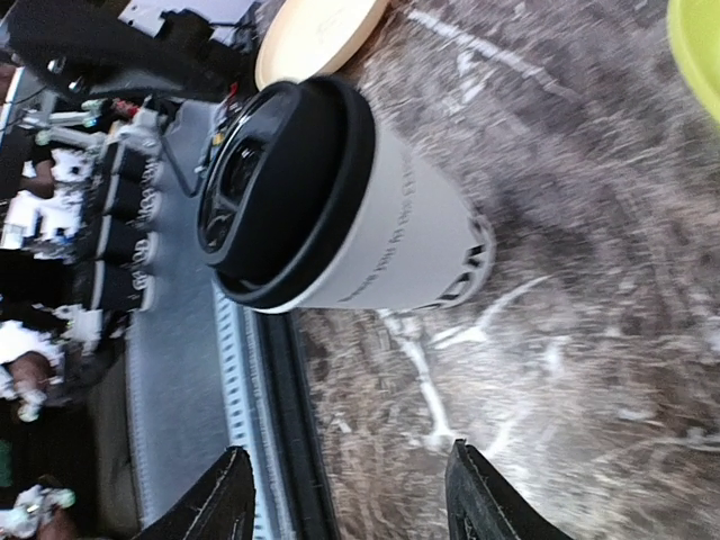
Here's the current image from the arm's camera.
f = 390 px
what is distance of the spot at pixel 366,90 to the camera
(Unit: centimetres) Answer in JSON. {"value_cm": 29.0}
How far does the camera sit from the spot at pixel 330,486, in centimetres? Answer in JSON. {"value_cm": 24.0}
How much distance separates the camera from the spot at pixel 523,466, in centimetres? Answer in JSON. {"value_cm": 15.6}
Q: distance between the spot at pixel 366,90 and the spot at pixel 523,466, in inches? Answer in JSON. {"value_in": 11.1}
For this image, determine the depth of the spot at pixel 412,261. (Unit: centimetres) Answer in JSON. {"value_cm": 13.7}
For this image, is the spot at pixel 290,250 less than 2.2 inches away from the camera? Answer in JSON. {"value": false}
